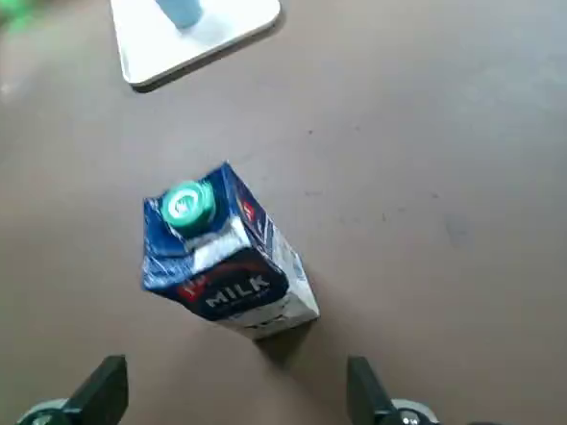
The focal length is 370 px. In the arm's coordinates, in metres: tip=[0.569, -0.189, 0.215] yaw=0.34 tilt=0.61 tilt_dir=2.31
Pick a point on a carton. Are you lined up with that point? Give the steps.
Carton: pixel (225, 254)
Where the gripper would land if it went straight down: (314, 385)
Offset right in the image ≈ -0.016 m
Offset up in the image ≈ 0.057 m
Image right, in the arm's axes = (cos(yaw), sin(yaw)) = (cos(0.34), sin(0.34)) = (0.943, 0.333)
Image up, in the arm's axes = (-sin(yaw), cos(yaw)) = (-0.333, 0.943)
Move = offset right · image right + offset up · image up = -0.016 · (0.943, 0.333) + 0.057 · (-0.333, 0.943) = (-0.034, 0.048) m
Goal = tip + move = (0.569, -0.189) + (-0.034, 0.048) = (0.535, -0.141) m
Distance to move = √((-0.034)² + 0.048²) = 0.059 m
Lined up (within 0.02 m)? 0.059 ≥ 0.02, so no
